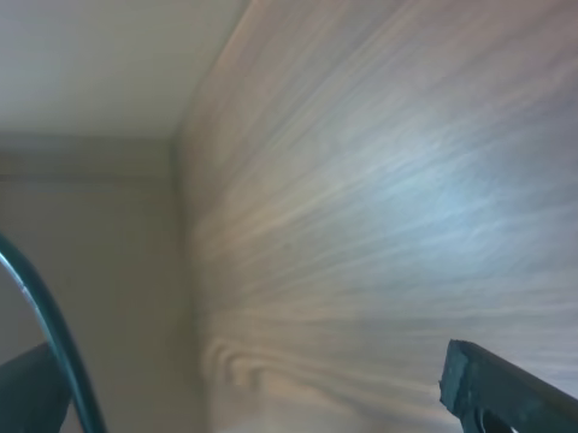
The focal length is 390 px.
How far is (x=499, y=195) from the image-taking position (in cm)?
33.2

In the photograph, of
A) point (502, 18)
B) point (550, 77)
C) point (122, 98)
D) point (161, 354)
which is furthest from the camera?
point (161, 354)

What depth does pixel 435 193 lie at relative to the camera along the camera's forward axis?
15.11 inches

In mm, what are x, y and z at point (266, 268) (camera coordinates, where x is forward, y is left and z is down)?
(668, 39, 90)

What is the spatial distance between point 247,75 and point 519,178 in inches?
19.87

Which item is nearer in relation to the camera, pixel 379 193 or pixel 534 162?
pixel 534 162

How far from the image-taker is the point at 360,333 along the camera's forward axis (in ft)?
1.580

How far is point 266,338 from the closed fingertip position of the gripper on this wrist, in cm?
61.4

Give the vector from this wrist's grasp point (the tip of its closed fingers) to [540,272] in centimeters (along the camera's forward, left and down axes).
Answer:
(21.5, -19.8, 0.8)

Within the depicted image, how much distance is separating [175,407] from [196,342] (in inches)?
6.17

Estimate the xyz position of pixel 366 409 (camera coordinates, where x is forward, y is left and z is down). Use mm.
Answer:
(478, -93, 235)

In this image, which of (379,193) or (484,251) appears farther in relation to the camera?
(379,193)

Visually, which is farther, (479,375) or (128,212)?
(128,212)

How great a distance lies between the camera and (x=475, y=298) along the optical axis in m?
0.355

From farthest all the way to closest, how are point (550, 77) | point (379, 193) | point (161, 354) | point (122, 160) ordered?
point (122, 160), point (161, 354), point (379, 193), point (550, 77)

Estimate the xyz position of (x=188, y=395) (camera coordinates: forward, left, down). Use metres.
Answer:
(0.941, 0.248, 0.439)

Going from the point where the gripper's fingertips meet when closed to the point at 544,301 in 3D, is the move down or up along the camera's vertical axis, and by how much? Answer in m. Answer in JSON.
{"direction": "down", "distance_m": 0.030}

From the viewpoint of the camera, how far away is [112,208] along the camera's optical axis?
96.8cm

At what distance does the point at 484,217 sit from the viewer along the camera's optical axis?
34.4cm

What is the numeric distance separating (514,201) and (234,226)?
1.747 feet

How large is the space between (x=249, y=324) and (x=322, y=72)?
1.521 feet

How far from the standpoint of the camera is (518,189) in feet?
1.048

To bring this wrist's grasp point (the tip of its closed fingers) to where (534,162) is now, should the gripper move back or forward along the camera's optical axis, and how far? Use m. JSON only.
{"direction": "forward", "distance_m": 0.215}

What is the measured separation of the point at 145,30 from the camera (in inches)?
26.92

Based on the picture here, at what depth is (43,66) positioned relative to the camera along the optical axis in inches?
27.92

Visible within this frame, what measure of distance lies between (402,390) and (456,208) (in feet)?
0.683

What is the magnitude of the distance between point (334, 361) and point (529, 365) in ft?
0.837
